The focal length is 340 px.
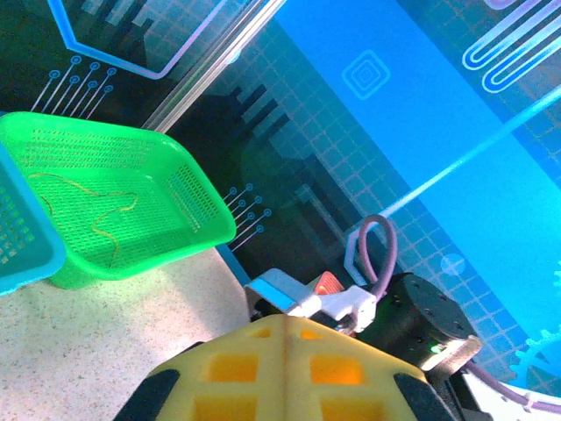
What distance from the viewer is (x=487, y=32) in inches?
23.09

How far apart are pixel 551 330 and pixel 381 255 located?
0.32 meters

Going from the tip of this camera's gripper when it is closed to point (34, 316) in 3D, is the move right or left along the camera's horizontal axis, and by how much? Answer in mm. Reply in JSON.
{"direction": "left", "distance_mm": 292}

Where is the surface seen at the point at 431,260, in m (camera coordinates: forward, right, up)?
(0.668, 0.297, -0.100)

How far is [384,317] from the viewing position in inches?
9.19

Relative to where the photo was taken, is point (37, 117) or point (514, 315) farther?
point (514, 315)

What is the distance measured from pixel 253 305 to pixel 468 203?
0.57 m

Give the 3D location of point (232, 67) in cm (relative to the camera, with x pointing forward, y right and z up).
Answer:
(77.5, -10.9, 32.6)

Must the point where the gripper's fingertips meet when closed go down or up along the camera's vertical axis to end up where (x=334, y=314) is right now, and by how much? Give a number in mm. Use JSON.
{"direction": "down", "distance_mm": 21}

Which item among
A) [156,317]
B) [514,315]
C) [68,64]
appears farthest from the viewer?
[514,315]

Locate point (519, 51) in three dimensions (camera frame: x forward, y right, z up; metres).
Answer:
(0.573, 0.406, 0.269)

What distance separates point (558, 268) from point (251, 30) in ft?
2.46

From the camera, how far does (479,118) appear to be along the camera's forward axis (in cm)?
60.8

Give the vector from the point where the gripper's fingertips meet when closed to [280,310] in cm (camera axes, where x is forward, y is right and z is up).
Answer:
(8.9, -0.1, -1.9)

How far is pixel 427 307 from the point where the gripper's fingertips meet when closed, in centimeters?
16.9

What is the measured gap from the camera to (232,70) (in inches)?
30.57

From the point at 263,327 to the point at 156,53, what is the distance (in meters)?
0.72

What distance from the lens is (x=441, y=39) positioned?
24.19 inches

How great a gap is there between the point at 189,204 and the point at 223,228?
103mm

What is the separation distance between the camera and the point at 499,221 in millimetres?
616

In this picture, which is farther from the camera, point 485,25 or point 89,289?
point 485,25

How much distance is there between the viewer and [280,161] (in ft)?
2.49

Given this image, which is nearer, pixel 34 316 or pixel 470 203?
pixel 34 316

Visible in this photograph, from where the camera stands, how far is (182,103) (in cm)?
81.1

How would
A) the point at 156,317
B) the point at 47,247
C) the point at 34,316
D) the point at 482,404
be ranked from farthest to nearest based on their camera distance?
the point at 156,317
the point at 34,316
the point at 47,247
the point at 482,404

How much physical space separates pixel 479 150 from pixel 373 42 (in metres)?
0.29

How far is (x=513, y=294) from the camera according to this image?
622mm
